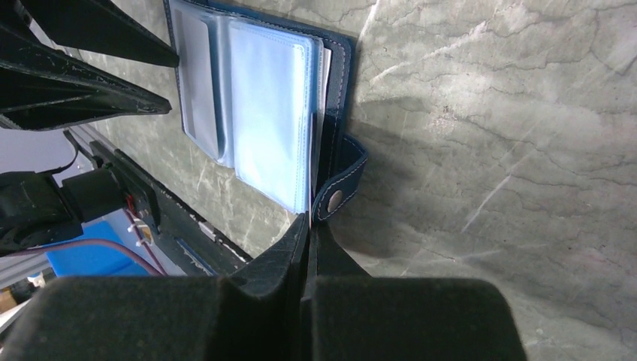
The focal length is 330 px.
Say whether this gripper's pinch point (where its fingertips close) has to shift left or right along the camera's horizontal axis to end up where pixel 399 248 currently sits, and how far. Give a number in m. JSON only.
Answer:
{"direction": "right", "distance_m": 0.042}

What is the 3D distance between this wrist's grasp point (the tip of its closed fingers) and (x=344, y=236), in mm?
40

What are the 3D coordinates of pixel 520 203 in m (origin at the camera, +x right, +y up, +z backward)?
(0.068, -0.008, -0.113)

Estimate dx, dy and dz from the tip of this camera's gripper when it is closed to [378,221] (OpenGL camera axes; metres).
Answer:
(0.032, -0.002, -0.013)

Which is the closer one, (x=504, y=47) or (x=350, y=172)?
(x=504, y=47)

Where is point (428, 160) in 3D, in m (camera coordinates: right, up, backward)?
(0.042, 0.007, -0.130)

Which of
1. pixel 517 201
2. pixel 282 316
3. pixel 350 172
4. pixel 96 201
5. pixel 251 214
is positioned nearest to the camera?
pixel 282 316

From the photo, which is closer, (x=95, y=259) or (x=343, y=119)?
(x=343, y=119)

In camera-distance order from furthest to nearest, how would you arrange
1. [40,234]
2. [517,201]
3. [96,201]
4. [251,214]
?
1. [96,201]
2. [40,234]
3. [251,214]
4. [517,201]

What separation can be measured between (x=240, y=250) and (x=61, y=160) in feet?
1.93

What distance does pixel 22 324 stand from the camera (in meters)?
0.03

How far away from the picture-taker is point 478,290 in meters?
0.03

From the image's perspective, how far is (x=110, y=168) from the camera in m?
0.43

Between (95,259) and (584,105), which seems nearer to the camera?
(584,105)

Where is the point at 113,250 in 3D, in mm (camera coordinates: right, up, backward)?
(-403, -136, -619)

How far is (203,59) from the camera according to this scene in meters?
0.19

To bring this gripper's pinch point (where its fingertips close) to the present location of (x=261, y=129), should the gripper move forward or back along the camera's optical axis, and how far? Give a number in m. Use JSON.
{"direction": "forward", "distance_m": 0.029}

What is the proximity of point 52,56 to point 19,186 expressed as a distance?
295 mm

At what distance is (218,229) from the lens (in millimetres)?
304

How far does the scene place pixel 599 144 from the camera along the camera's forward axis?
0.09m

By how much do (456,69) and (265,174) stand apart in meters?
0.12

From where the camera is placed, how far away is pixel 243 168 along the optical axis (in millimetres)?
205

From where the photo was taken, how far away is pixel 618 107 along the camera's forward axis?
0.09 meters

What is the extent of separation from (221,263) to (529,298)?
0.28 meters

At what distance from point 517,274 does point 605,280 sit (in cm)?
2.6

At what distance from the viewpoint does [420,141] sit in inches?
5.10

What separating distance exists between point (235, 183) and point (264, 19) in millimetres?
126
